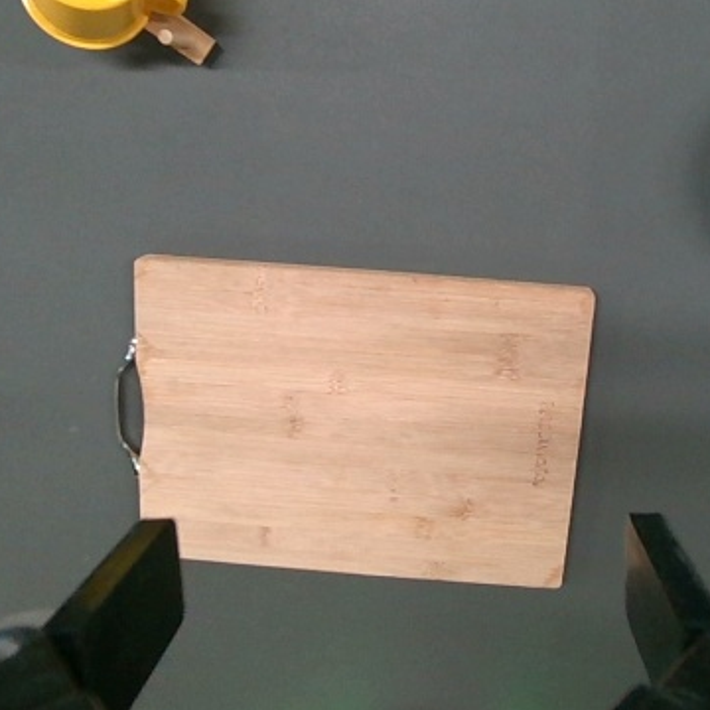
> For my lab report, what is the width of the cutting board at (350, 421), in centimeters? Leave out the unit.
32.7
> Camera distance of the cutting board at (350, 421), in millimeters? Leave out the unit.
571
